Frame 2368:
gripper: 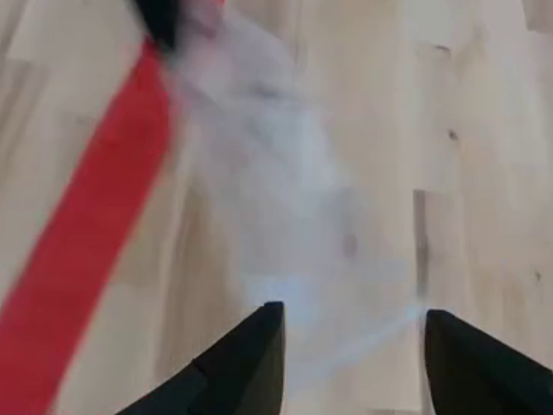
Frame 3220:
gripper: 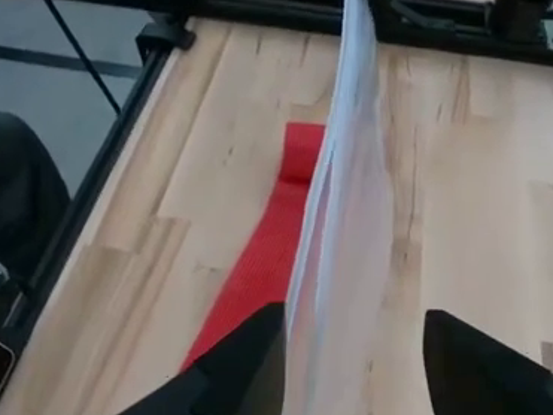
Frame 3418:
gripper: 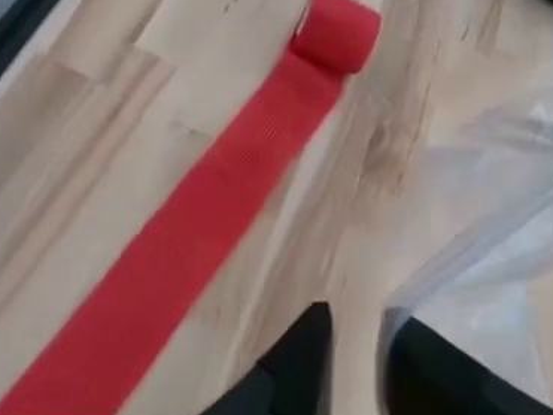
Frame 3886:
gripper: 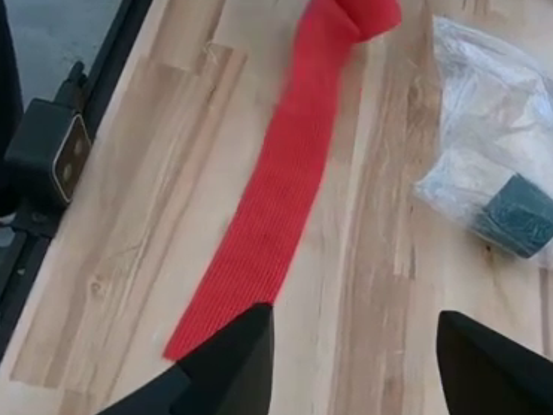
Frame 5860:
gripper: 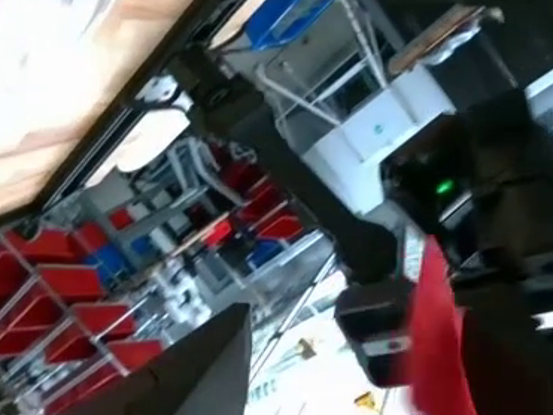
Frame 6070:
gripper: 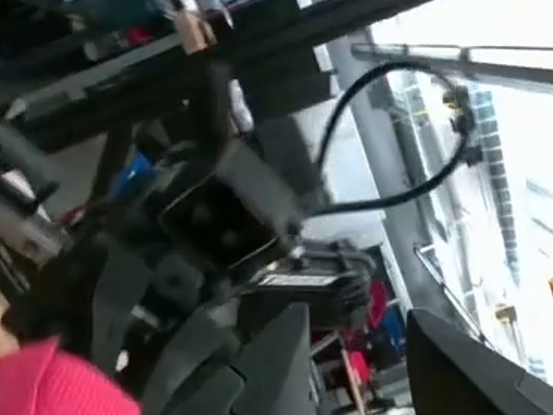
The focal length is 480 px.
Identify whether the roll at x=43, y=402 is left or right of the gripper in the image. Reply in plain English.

The roll at x=43, y=402? left.

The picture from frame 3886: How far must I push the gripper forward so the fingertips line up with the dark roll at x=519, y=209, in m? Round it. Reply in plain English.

It's 0.25 m.

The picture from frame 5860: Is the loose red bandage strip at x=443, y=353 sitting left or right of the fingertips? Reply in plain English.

My answer: right.

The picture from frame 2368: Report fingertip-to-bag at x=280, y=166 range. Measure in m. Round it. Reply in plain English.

Close to 0.26 m.

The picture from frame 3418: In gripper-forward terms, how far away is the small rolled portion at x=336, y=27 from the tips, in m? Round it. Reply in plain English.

0.26 m forward.

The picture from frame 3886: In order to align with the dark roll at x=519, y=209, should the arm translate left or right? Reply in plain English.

Right, as far as I can tell.

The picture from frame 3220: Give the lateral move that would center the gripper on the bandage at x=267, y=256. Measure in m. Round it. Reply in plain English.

Around 0.05 m to the left.

